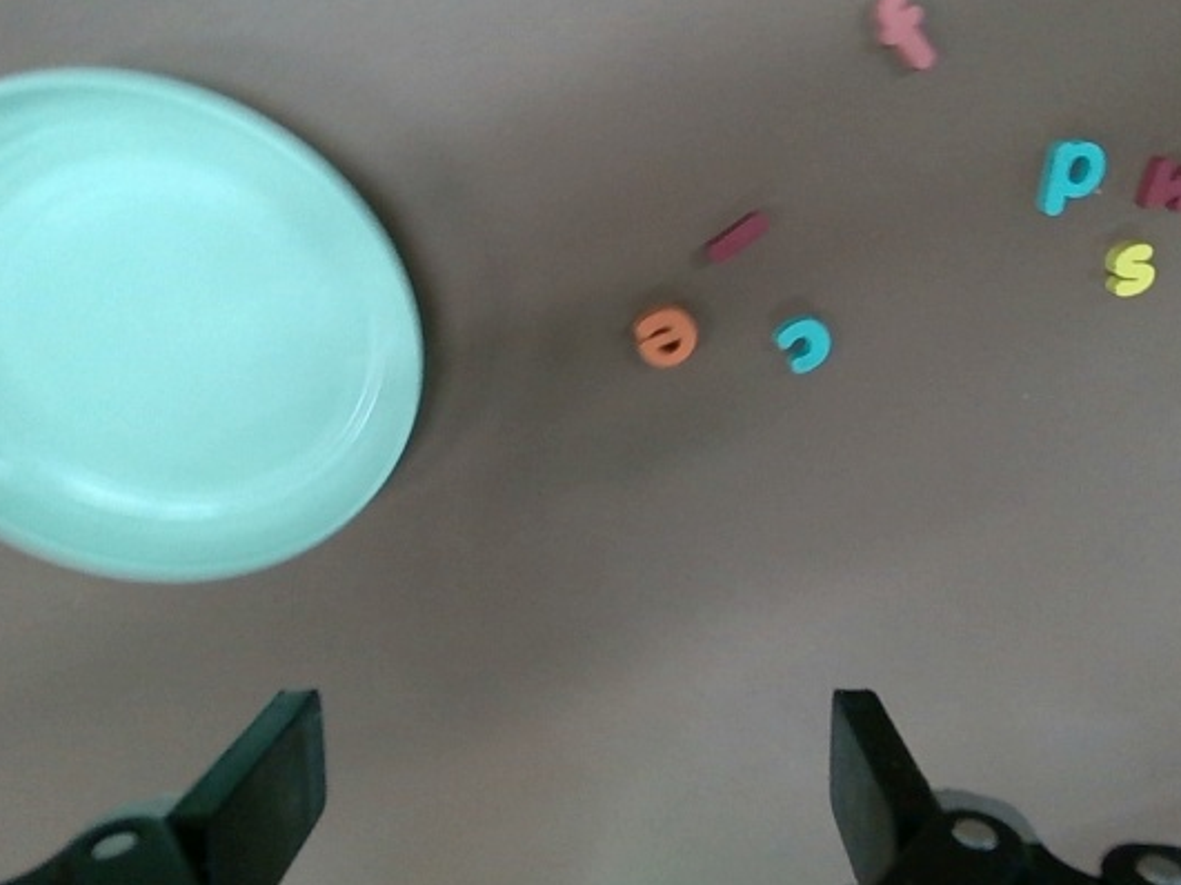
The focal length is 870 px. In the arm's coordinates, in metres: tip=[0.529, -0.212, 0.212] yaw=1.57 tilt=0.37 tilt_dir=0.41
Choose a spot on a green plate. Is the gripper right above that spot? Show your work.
Green plate: at (170, 352)
Spot straight below the gripper: (526, 320)
Gap right in the image ≈ -0.140 m
Gap up in the image ≈ 0.000 m
Image right, in the arm's axes = (cos(yaw), sin(yaw)) = (cos(1.57), sin(1.57)) = (0.001, 1.000)
Image up, in the arm's axes = (-sin(yaw), cos(yaw)) = (-1.000, 0.001)
Move = gap right · image right + gap up · image up = -0.140 · (0.001, 1.000) + 0.000 · (-1.000, 0.001) = (0.000, -0.140) m
Goal = tip + move = (0.529, -0.212) + (0.000, -0.140) = (0.529, -0.352) m
Length of the move = √(0.000² + (-0.140)²) = 0.140 m
Lined up (within 0.02 m)? 0.140 ≥ 0.02, so no
